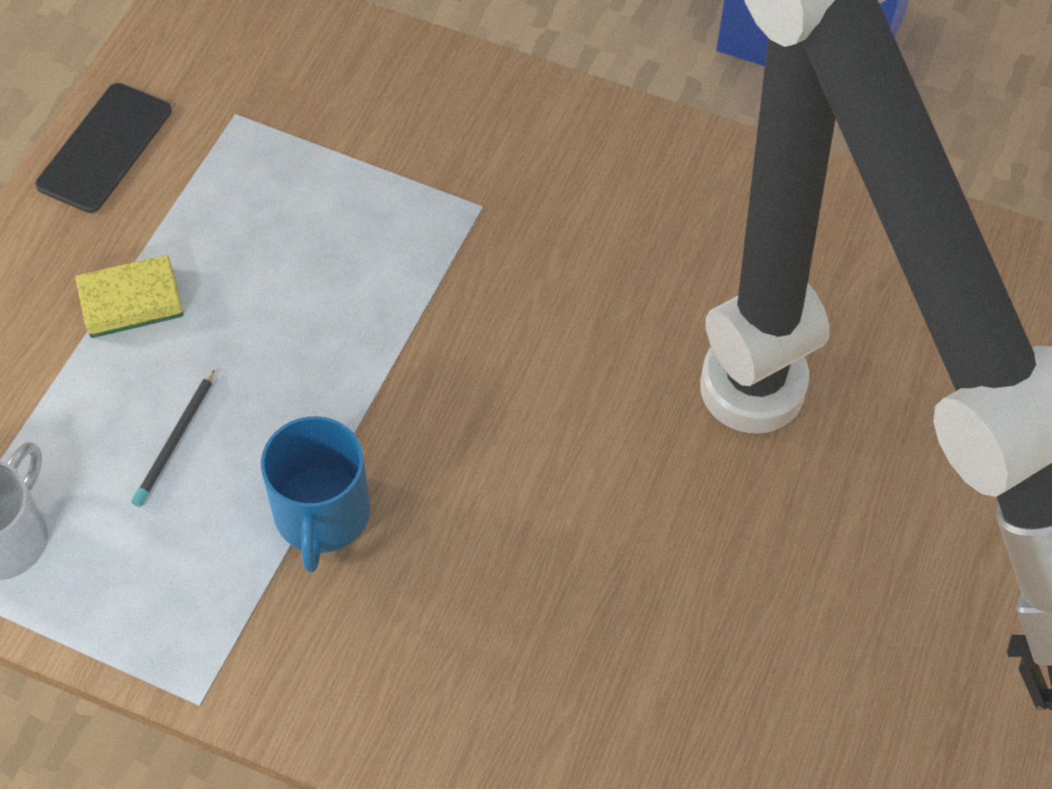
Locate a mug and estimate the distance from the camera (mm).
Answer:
[30, 520], 1467 mm

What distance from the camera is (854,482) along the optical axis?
61.36 inches

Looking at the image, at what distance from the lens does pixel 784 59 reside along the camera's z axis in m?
1.215

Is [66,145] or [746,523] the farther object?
[66,145]

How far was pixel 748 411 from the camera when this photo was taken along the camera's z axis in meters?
1.553

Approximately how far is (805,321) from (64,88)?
1737 millimetres

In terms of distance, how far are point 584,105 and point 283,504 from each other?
0.562 meters

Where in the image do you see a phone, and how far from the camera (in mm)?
[103, 147], 1724 mm

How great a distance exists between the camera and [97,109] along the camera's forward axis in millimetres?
1748

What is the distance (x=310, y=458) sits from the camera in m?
1.537

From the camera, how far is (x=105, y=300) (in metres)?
1.612

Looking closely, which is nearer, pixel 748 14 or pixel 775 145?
pixel 775 145

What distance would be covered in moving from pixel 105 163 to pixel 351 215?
249 mm

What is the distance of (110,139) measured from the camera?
5.671 ft

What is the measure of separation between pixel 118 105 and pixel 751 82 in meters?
1.380

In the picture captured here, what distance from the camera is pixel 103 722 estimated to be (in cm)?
231.4

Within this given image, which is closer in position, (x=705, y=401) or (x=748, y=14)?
(x=705, y=401)

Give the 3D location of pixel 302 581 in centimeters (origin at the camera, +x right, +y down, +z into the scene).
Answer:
(-19.1, 16.0, 150.4)

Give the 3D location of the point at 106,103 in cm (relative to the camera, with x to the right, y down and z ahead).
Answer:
(-41.9, -29.1, 175.2)
